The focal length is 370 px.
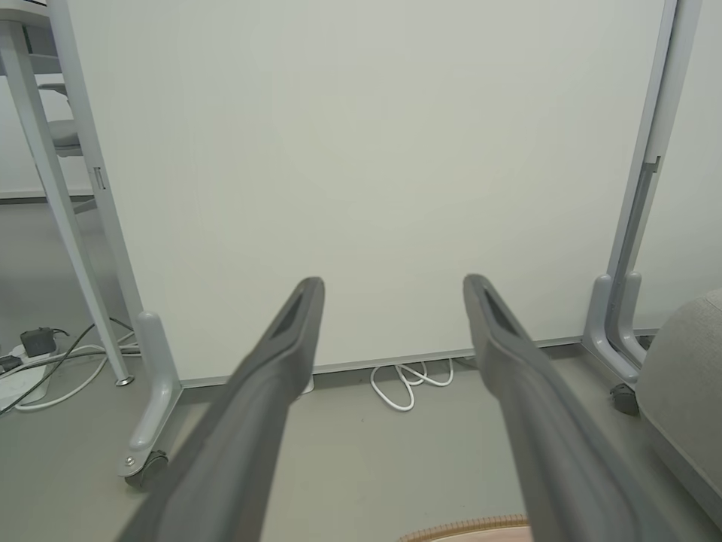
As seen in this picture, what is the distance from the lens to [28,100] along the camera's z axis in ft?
2.381

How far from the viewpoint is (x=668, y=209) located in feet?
2.351

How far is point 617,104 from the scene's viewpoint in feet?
2.041

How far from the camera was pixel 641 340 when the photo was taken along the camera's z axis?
2.864 feet

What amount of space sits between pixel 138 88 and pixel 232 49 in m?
0.158

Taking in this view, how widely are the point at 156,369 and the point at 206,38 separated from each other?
0.611 m

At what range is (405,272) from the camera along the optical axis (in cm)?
74.2

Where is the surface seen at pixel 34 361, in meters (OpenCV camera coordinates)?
(-0.826, 0.230, 1.001)

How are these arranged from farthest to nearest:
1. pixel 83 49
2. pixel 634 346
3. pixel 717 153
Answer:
pixel 634 346 → pixel 717 153 → pixel 83 49

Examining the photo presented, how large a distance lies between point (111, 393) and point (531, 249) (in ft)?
3.327

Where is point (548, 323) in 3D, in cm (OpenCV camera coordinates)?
(44.3, 12.4, 82.2)

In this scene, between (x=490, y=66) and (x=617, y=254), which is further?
(x=617, y=254)

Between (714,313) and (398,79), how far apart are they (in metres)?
0.605

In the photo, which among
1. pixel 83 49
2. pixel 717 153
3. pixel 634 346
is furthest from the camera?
pixel 634 346

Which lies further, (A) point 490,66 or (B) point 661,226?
(B) point 661,226

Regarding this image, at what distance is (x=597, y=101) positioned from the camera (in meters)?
0.619

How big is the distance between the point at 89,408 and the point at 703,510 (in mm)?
1212

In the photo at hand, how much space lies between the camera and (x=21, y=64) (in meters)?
0.707

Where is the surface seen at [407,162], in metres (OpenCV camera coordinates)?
(0.085, -0.195, 0.652)

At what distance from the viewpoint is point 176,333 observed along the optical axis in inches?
30.21

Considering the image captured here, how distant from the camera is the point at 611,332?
33.15 inches

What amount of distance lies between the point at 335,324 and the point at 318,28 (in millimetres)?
534
